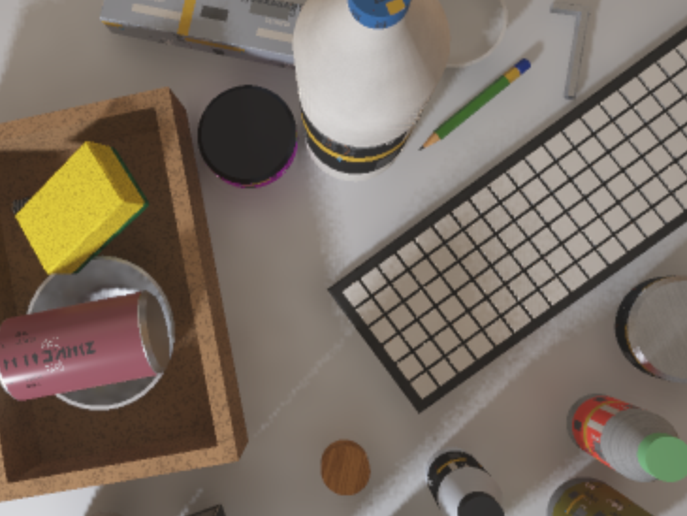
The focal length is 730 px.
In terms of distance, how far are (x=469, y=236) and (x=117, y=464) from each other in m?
0.343

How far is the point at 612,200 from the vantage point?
634 mm

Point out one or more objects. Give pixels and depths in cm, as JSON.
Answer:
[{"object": "can", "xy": [678, 328], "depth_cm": 61.2}]

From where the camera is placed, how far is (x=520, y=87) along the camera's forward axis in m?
0.653

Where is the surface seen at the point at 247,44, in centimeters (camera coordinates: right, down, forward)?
(-8.2, -18.1, 61.0)

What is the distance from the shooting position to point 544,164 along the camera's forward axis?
63.3 cm

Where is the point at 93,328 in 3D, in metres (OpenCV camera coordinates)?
(-0.185, 0.052, 0.522)

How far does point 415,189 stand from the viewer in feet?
2.122

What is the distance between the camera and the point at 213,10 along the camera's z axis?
611 millimetres

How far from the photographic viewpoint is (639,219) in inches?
24.94

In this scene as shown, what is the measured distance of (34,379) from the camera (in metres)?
0.524

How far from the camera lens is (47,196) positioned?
1.827 ft

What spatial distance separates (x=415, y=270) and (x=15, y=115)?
38.7cm
